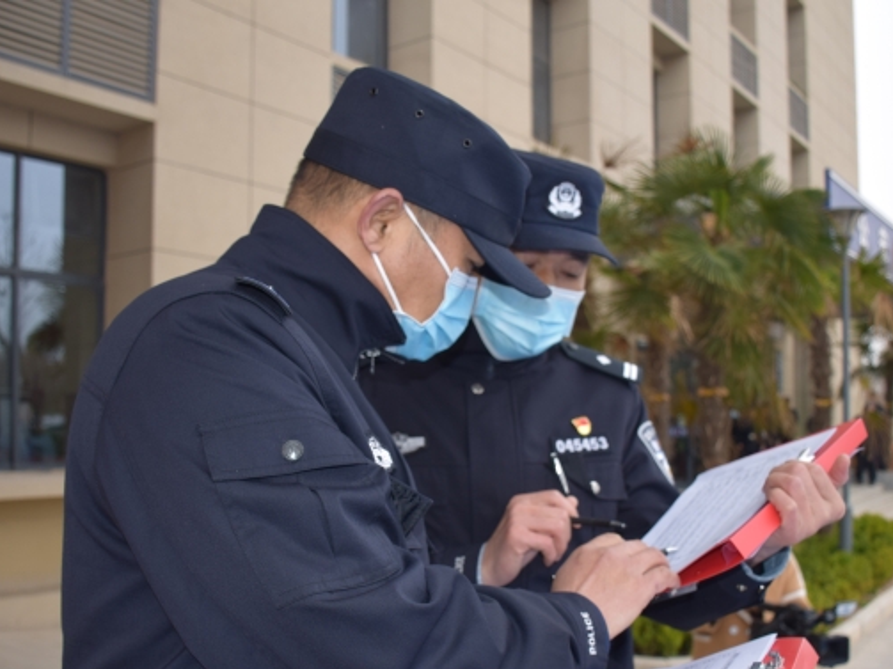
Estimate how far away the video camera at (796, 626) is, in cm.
290.0
